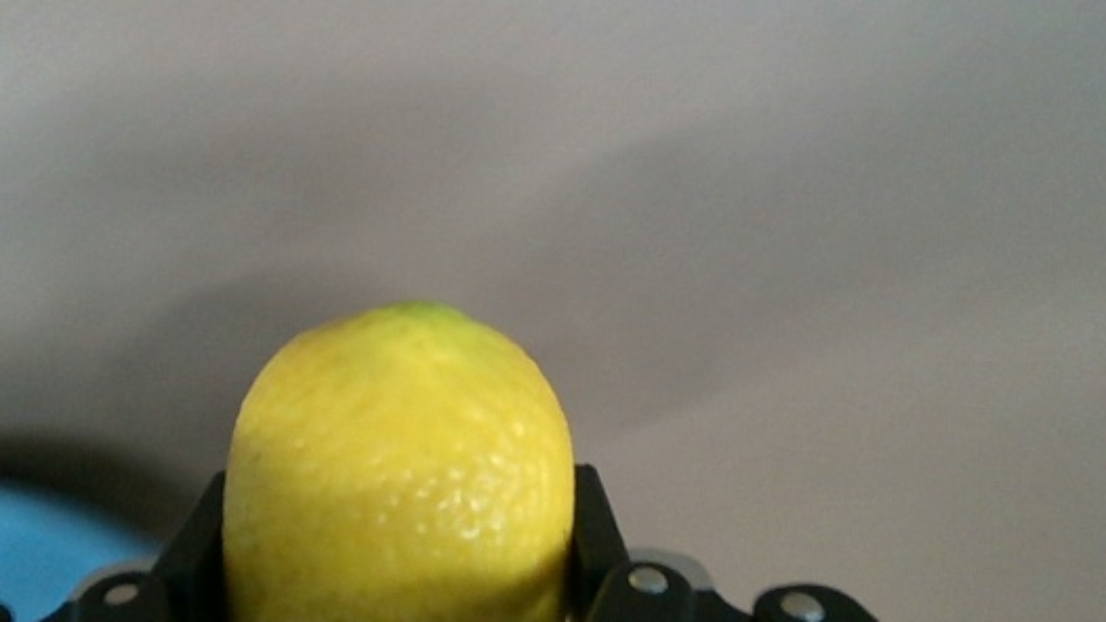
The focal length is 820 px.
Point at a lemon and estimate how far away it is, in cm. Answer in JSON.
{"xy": [400, 482], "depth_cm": 12.0}
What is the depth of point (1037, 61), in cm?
24.0
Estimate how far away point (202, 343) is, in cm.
25.5
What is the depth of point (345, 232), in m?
0.247
